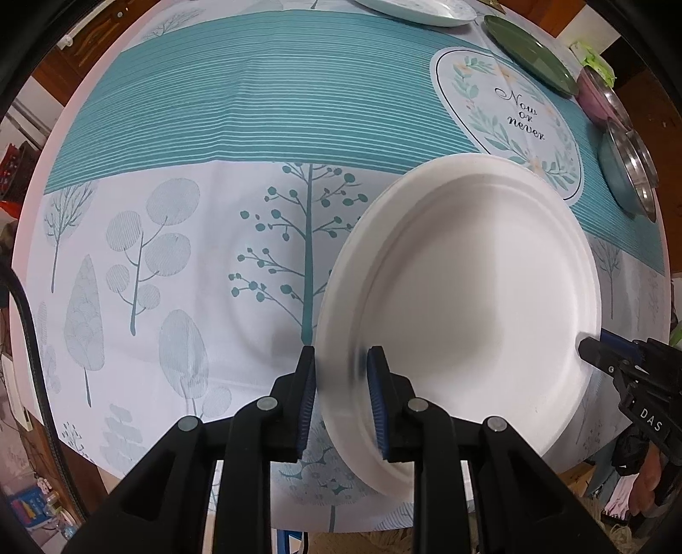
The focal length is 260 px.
Of the surface at <516, 406> and the surface at <399, 223>, the more remote from the camera is the surface at <516, 406>.
Of the surface at <217, 274> and the surface at <319, 385>, the more remote from the camera is the surface at <217, 274>.
The camera sees the surface at <299, 147> at a depth of 14.7 centimetres.
The surface at <358, 137> sits 15.1 centimetres from the camera.
The estimated depth of the surface at <542, 226> from the camera is 13.9 centimetres.
The Euclidean distance from the surface at <542, 226> to the surface at <299, 147> measures 17.3 centimetres.
Straight-line distance, the surface at <358, 137> to the surface at <217, 274>: 12.2 centimetres.
